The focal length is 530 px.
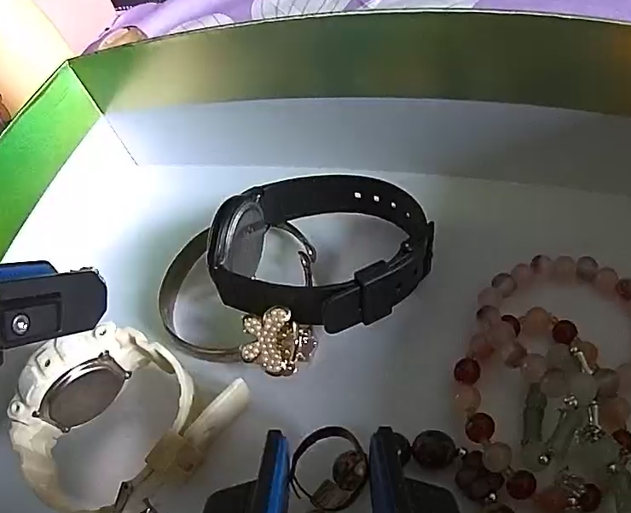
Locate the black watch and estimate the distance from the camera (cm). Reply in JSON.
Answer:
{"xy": [323, 261], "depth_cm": 18.9}

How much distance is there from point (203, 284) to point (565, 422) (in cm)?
13.7

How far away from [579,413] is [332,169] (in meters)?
0.135

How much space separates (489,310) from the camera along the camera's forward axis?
0.496 ft

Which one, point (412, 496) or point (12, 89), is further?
point (12, 89)

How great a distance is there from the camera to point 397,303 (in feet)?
0.557

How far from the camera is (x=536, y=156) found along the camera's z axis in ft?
0.564

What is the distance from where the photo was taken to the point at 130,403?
17.1cm

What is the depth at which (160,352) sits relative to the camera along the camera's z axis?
0.505 feet

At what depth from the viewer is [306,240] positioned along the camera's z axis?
0.630 ft

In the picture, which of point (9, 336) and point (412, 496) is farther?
point (9, 336)

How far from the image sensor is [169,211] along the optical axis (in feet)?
0.757

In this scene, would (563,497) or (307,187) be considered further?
(307,187)

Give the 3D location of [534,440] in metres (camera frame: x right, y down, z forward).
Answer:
(0.059, 0.048, 0.126)

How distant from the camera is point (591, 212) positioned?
0.168m

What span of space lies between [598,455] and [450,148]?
4.58 inches

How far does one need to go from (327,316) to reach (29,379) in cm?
9.6

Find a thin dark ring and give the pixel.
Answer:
(321,459)

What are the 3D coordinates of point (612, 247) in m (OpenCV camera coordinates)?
(0.100, -0.005, 0.158)
